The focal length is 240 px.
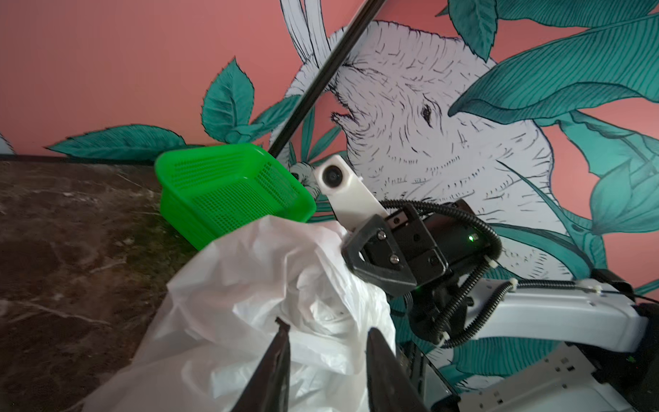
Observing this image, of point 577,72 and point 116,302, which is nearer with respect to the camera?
point 116,302

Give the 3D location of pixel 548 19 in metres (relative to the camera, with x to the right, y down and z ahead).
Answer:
(0.491, -0.392, 0.546)

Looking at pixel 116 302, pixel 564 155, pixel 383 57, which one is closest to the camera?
pixel 116 302

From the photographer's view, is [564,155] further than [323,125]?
No

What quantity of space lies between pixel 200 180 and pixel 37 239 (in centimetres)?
27.4

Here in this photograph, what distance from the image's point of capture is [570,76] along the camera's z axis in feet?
1.77

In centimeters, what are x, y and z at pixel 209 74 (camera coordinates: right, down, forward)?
(-26.6, -27.2, 52.2)

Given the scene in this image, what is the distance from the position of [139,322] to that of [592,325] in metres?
0.55

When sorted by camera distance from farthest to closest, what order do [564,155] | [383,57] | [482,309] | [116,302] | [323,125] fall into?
[323,125] > [383,57] > [564,155] > [116,302] > [482,309]

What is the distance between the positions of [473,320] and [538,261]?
467 millimetres

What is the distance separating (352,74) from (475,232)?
65.3 centimetres

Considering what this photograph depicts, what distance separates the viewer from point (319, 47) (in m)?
0.69

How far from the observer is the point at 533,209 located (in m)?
0.60

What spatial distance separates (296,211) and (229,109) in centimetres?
31.4

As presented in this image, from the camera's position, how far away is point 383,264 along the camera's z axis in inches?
7.62

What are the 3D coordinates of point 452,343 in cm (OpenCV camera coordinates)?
(14.6, 15.3, 29.3)

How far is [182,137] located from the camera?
1.913ft

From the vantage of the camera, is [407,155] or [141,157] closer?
[141,157]

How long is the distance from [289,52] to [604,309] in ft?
2.40

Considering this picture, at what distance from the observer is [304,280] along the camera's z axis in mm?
155

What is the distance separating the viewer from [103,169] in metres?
0.44

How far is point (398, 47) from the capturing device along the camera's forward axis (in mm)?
688

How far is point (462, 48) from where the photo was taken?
0.62 meters
